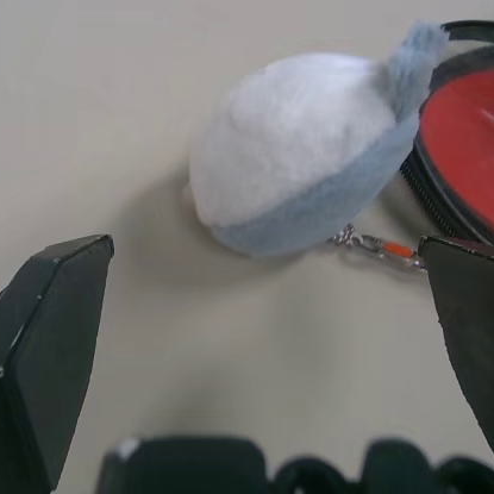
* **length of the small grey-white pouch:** 9.1 centimeters
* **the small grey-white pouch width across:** 5.5 centimeters
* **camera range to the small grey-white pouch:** 13.8 centimeters
